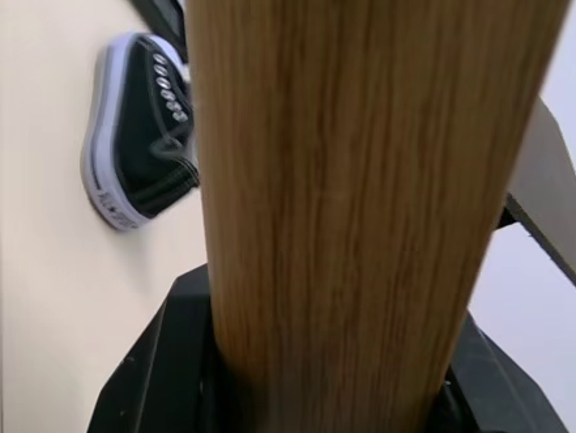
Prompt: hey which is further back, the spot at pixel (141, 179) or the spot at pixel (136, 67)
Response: spot at pixel (136, 67)

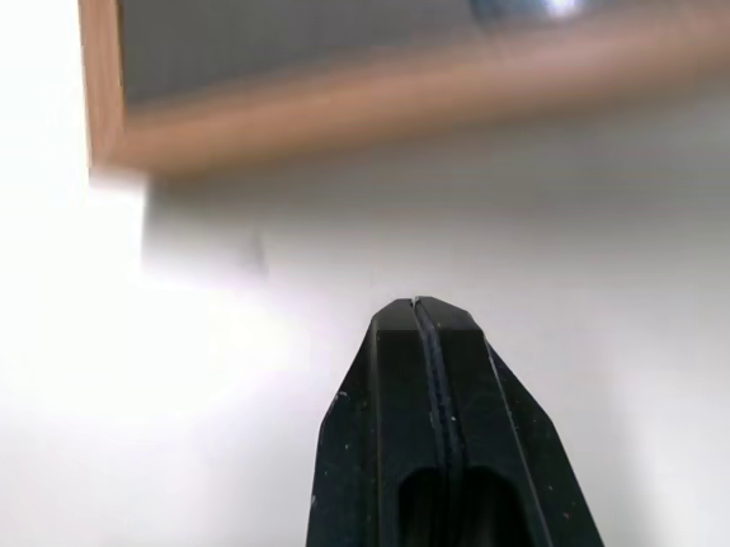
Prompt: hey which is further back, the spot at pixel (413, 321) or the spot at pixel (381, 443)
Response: spot at pixel (413, 321)

